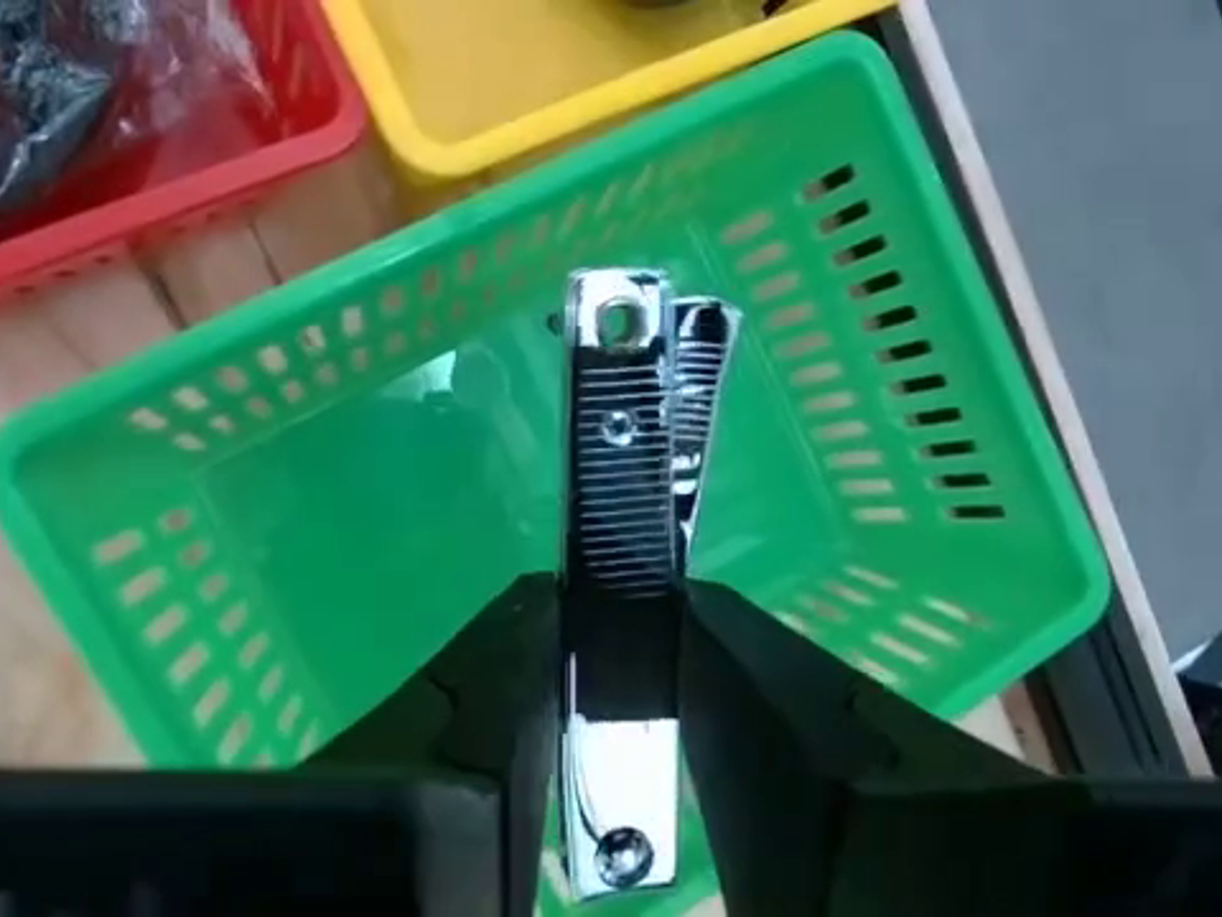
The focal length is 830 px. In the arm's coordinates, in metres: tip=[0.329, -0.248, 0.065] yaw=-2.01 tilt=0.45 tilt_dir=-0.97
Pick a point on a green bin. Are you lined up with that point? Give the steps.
Green bin: at (337, 513)
Going straight down, the gripper lands at: (621, 601)
Offset right in the picture ~ -0.037 m
Offset up in the picture ~ 0.010 m
Picture right, in the arm's axes = (cos(yaw), sin(yaw)) = (cos(-2.01), sin(-2.01)) = (-0.425, -0.905)
Picture up, in the arm's axes = (-sin(yaw), cos(yaw)) = (0.905, -0.425)
Move = offset right * picture right + offset up * picture up = -0.037 * (-0.425, -0.905) + 0.010 * (0.905, -0.425) = (0.025, 0.029) m
Target = tip + move = (0.329, -0.248) + (0.025, 0.029) = (0.354, -0.219) m
Length of the move = sqrt(0.025**2 + 0.029**2) = 0.038 m
Lined up (within 0.02 m)? 0.038 >= 0.02, so no
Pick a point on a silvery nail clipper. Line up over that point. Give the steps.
Silvery nail clipper: at (619, 485)
Going straight down, the gripper lands at: (621, 601)
Offset right in the picture ~ -0.004 m
Offset up in the picture ~ 0.016 m
Picture right, in the arm's axes = (cos(yaw), sin(yaw)) = (cos(-2.01), sin(-2.01)) = (-0.425, -0.905)
Picture up, in the arm's axes = (-sin(yaw), cos(yaw)) = (0.905, -0.425)
Move = offset right * picture right + offset up * picture up = -0.004 * (-0.425, -0.905) + 0.016 * (0.905, -0.425) = (0.016, -0.003) m
Target = tip + move = (0.329, -0.248) + (0.016, -0.003) = (0.345, -0.251) m
Length of the move = sqrt(0.016**2 + (-0.003)**2) = 0.016 m
Lined up before the move (within 0.02 m)? 0.016 < 0.02, so yes
